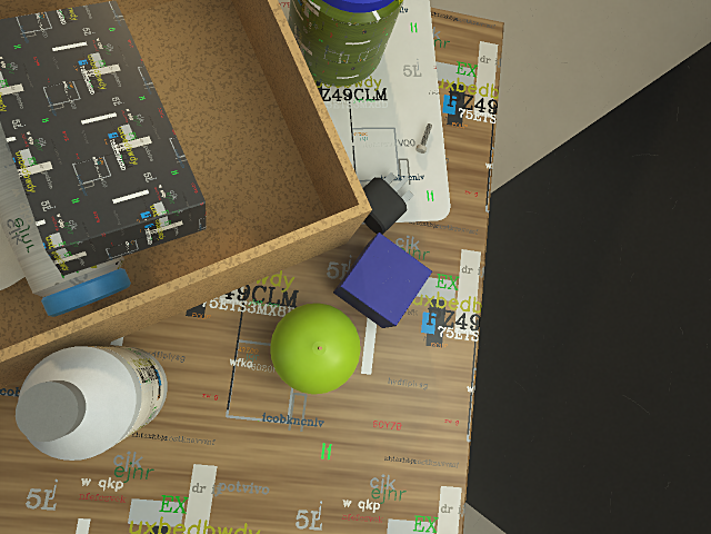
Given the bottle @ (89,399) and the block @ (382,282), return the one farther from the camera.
the block
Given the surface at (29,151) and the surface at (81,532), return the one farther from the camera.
the surface at (81,532)
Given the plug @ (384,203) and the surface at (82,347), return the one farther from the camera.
the plug @ (384,203)
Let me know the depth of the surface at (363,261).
432 millimetres
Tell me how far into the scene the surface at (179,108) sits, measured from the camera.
476 millimetres
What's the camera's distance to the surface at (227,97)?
484 millimetres
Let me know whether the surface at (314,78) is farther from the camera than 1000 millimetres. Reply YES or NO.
NO
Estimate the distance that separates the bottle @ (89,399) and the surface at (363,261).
211 millimetres
